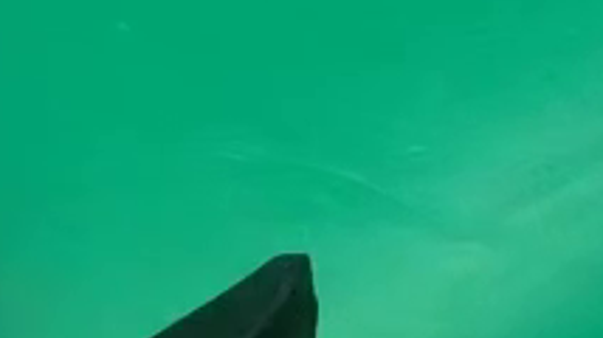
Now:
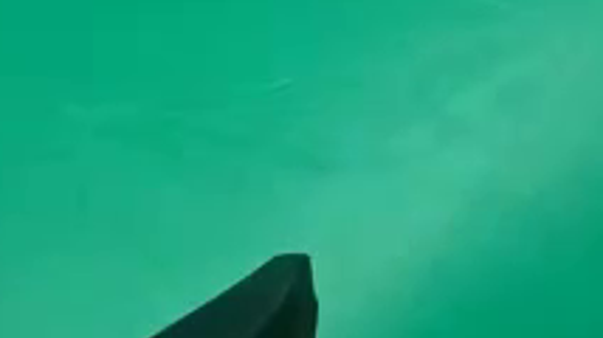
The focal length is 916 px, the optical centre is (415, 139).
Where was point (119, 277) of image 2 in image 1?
hidden
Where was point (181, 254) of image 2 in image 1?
hidden
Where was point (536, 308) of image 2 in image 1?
out of view
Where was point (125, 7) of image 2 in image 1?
[275, 62]
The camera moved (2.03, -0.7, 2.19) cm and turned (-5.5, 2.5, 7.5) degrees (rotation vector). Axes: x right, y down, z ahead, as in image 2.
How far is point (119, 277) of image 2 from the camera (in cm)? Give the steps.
Same point in image 1: hidden, so can't triangulate
Depth ≈ 23.4 cm
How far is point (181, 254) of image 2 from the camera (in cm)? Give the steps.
Same point in image 1: hidden, so can't triangulate
Depth ≈ 23.2 cm
